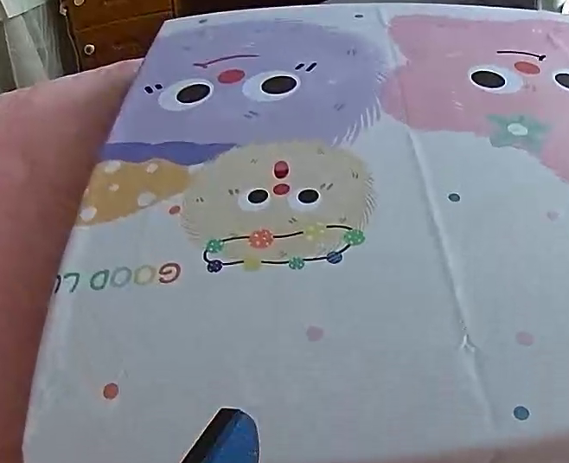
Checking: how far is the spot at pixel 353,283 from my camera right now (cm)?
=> The depth is 42.1 cm.
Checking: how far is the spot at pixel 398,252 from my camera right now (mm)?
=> Looks like 438 mm.
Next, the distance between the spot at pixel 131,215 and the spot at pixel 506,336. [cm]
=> Around 36.1 cm.
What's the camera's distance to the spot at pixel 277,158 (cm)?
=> Maybe 53.8 cm.
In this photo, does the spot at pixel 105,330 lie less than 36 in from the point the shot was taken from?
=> yes
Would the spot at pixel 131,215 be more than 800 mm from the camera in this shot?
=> no
